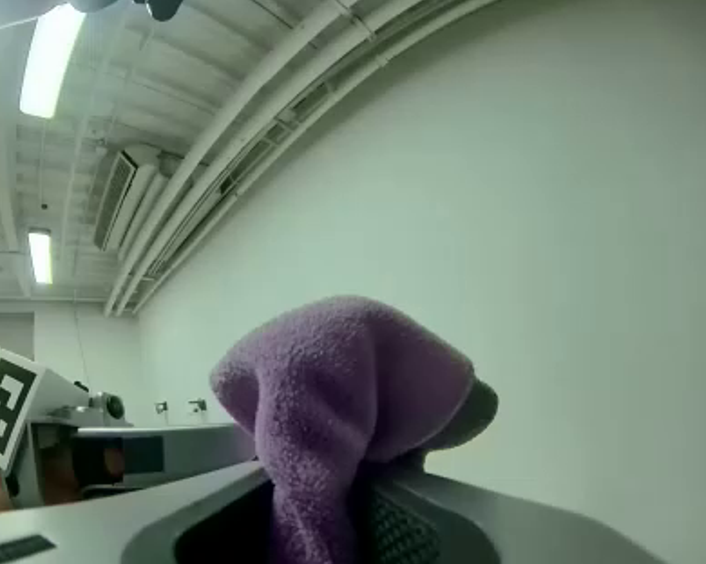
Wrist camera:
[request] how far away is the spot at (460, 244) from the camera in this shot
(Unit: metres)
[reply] 1.00
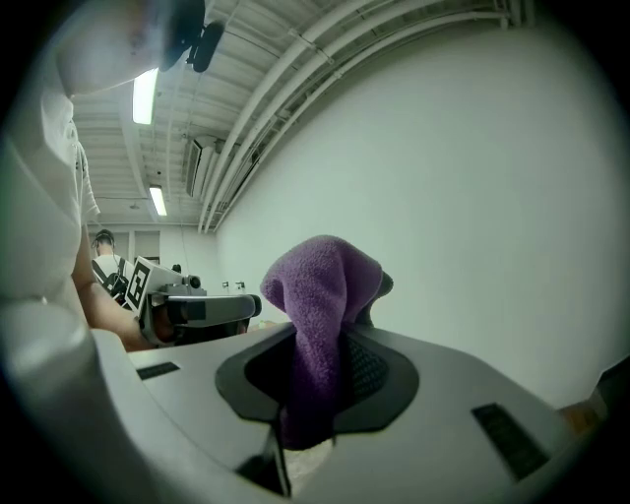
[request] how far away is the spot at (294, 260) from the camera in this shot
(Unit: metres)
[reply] 0.10
